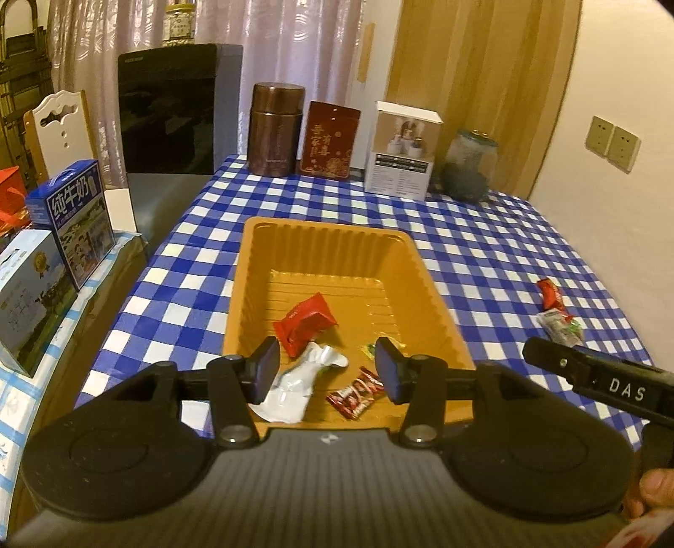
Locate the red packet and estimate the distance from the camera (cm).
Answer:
(306, 323), 30.8 cm

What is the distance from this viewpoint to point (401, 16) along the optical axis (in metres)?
0.521

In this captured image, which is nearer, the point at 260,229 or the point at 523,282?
the point at 260,229

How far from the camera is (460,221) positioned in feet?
1.998

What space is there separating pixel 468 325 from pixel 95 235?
0.907m

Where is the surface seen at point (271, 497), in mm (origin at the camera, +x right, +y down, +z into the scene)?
(-10, 40, 43)

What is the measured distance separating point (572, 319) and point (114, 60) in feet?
6.889

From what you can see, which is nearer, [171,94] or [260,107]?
[260,107]

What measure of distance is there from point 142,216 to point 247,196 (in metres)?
0.571

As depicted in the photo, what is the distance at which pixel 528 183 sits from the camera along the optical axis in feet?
2.551

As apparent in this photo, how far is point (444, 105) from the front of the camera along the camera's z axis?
25.71 inches

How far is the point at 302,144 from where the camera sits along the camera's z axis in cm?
63.7

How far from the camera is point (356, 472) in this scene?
4.9 centimetres

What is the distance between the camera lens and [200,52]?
0.612 metres

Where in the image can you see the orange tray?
(240, 295)

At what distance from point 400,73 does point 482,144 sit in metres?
0.247

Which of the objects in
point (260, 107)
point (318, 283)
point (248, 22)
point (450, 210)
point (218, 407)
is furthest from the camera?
point (248, 22)

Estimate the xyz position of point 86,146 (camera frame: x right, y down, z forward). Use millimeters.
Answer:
(-1070, -529, 1006)

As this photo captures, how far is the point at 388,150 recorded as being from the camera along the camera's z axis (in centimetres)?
59.6

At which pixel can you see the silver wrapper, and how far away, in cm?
(295, 386), 24.3 cm
